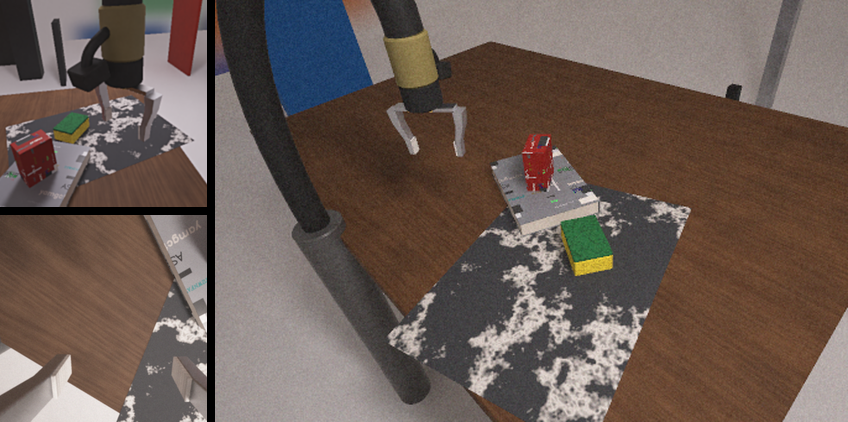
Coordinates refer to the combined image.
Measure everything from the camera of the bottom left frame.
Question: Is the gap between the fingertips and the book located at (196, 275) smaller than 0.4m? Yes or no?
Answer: Yes

